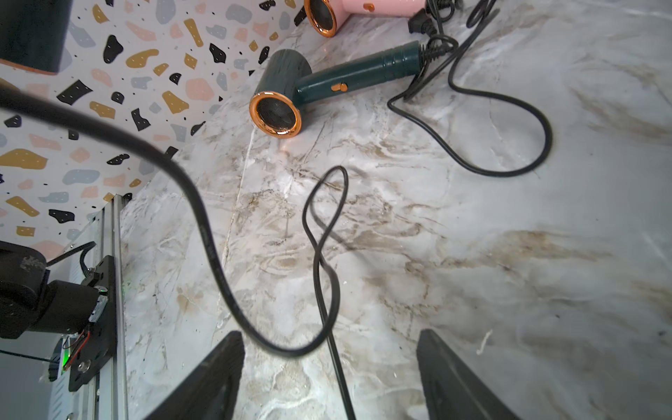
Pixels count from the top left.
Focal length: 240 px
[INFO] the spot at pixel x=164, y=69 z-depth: 52.8 cm
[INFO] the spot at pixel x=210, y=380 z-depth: 7.1 cm
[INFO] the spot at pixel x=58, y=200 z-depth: 52.1 cm
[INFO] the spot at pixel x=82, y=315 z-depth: 33.9 cm
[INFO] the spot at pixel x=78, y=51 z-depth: 44.5 cm
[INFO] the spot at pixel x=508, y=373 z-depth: 14.6 cm
